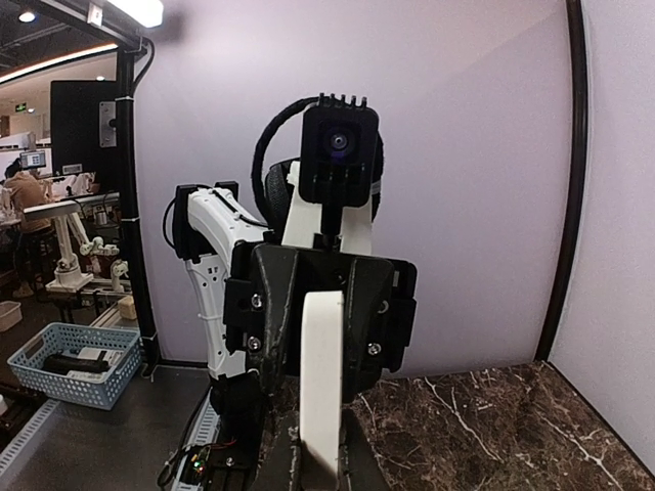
[request] Estimate how far pixel 246,179 lies from pixel 575,190 in the physical scene. (Unit: metres)
[reply] 0.757
[request] Which has the larger distance to the camera, pixel 252,303 or pixel 575,190?
[reply] pixel 575,190
[request] How far is pixel 409,17 from me, looking through this camera? (Unit: metres)
[reply] 0.588
[request] Estimate depth: pixel 446,176. (Unit: metres)
[reply] 0.684
